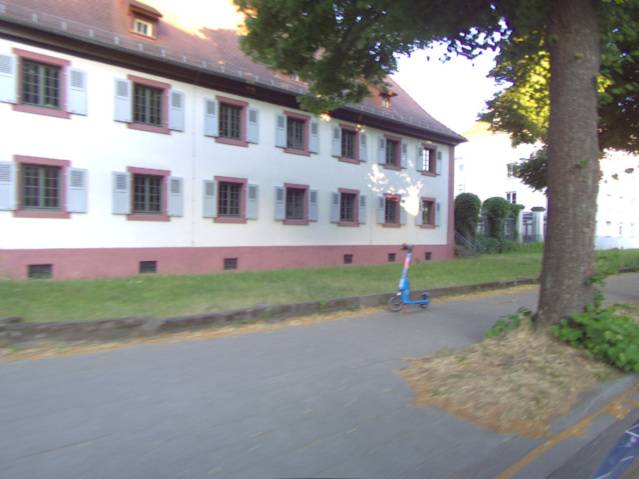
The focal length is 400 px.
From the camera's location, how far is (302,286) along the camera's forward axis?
30.5ft

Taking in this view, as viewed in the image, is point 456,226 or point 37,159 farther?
point 456,226

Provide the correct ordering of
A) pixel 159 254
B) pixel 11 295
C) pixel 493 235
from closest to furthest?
pixel 11 295 < pixel 159 254 < pixel 493 235

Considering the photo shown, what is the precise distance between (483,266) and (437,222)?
7248mm

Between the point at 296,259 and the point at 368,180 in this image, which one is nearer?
the point at 296,259

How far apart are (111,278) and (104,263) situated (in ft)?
8.01

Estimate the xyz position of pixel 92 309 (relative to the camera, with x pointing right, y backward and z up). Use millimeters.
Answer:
(-3822, -6670, -1124)

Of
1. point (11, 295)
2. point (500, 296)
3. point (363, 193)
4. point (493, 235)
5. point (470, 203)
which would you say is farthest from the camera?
point (493, 235)

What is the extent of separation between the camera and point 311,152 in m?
17.8

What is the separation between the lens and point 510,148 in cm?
3910

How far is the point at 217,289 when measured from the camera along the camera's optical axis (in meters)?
9.20

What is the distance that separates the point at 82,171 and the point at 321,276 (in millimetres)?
8194

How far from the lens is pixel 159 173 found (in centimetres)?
1388

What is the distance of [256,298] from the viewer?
761 cm

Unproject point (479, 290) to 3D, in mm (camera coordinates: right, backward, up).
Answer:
(4001, -9904, -1216)

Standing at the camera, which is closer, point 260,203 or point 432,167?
point 260,203

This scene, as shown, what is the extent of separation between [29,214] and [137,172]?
3.30 metres

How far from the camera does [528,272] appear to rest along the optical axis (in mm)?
14555

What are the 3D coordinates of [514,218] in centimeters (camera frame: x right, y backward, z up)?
(1458, -2952, 152)

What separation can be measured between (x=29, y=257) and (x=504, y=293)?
43.3 feet

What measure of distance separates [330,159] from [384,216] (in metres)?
4.36

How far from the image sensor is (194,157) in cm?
1460

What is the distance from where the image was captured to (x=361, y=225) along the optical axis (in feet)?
64.7
